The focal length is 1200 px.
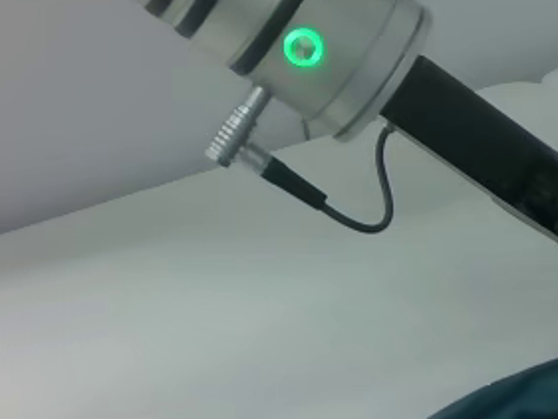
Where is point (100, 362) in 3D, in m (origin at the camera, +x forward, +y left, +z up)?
(0.608, 0.089, -0.076)

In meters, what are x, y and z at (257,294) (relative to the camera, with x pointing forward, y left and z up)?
(0.638, 0.012, -0.045)

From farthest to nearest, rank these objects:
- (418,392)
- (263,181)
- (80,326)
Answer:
1. (263,181)
2. (80,326)
3. (418,392)

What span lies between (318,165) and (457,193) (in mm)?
119

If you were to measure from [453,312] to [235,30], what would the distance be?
213 millimetres

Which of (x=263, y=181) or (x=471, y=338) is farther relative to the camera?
(x=263, y=181)

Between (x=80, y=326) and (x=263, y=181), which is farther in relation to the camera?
(x=263, y=181)

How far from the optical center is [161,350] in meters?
0.605

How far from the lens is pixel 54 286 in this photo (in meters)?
0.701

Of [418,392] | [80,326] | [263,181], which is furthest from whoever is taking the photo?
[263,181]

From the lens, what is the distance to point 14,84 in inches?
30.33

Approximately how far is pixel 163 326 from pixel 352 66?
0.242 metres

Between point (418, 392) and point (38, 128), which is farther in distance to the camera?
point (38, 128)

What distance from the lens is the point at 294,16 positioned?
0.423 m

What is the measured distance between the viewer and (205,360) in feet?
1.919

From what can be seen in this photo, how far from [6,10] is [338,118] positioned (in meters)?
0.369

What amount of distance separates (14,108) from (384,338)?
1.065 ft

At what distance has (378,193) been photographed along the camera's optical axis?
72.7cm

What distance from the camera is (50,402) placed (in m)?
0.580

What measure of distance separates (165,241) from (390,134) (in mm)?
183

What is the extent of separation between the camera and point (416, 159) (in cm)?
76.6

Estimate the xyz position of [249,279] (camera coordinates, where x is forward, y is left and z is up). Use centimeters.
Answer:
(65.8, 1.6, -3.8)

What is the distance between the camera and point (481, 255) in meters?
0.624
